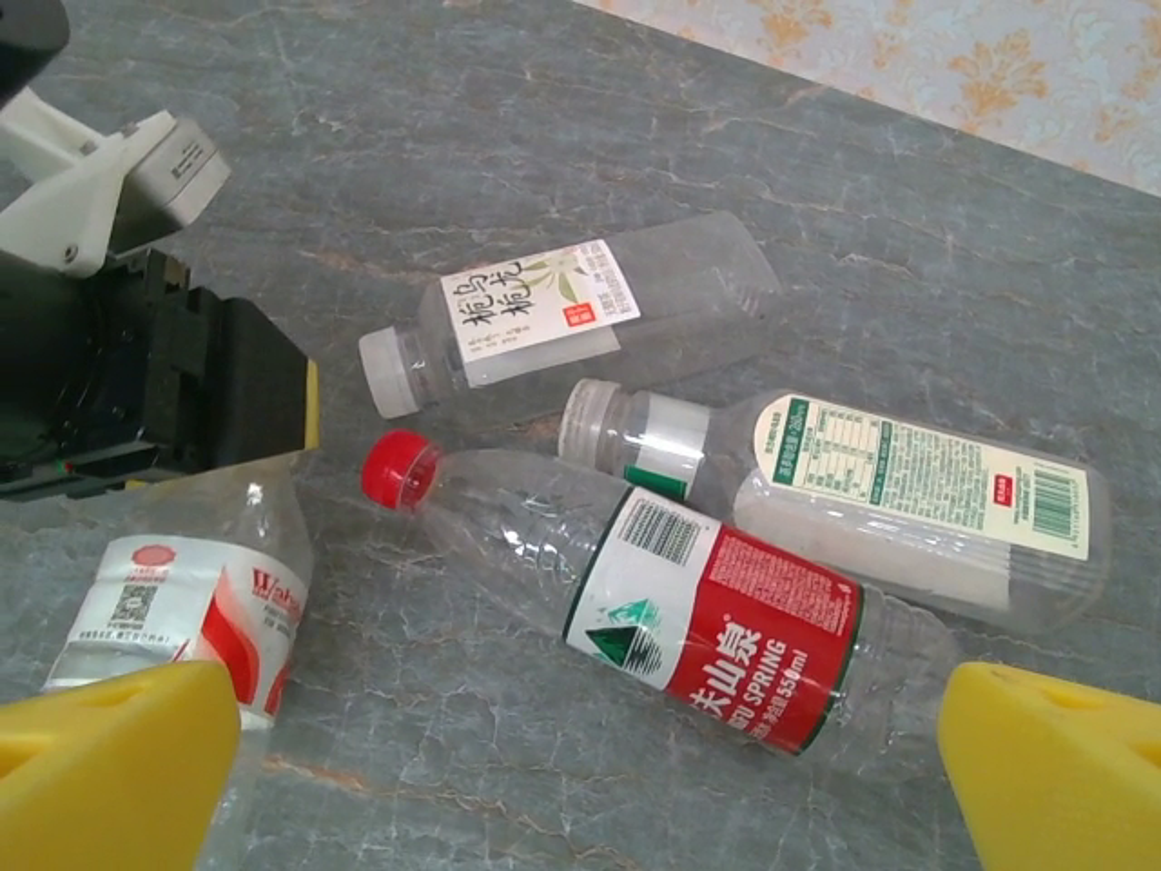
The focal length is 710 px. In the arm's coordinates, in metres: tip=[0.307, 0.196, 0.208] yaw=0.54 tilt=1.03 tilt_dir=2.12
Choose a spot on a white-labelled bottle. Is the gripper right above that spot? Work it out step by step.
White-labelled bottle: pixel (545, 309)
Going straight down, the gripper lands at: (592, 820)
Gap right in the picture ≈ -0.021 m
Gap up in the picture ≈ 0.196 m
Picture right, in the arm's axes = (cos(yaw), sin(yaw)) = (cos(0.54), sin(0.54)) = (0.858, 0.514)
Picture up, in the arm's axes = (-sin(yaw), cos(yaw)) = (-0.514, 0.858)
Move = gap right × picture right + gap up × picture up = -0.021 × (0.858, 0.514) + 0.196 × (-0.514, 0.858) = (-0.119, 0.157) m
Goal = tip + move = (0.307, 0.196) + (-0.119, 0.157) = (0.188, 0.353) m
Length of the move = √((-0.119)² + 0.157²) = 0.197 m
Lined up (within 0.02 m)? 0.197 ≥ 0.02, so no
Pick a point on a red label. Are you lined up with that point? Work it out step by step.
Red label: pixel (726, 626)
Going straight down, the gripper lands at: (592, 820)
Gap right in the picture ≈ 0.044 m
Gap up in the picture ≈ 0.053 m
Picture right, in the arm's axes = (cos(yaw), sin(yaw)) = (cos(0.54), sin(0.54)) = (0.858, 0.514)
Picture up, in the arm's axes = (-sin(yaw), cos(yaw)) = (-0.514, 0.858)
Move = gap right × picture right + gap up × picture up = 0.044 × (0.858, 0.514) + 0.053 × (-0.514, 0.858) = (0.011, 0.068) m
Goal = tip + move = (0.307, 0.196) + (0.011, 0.068) = (0.318, 0.264) m
Length of the move = √(0.011² + 0.068²) = 0.069 m
Lined up (within 0.02 m)? 0.069 ≥ 0.02, so no
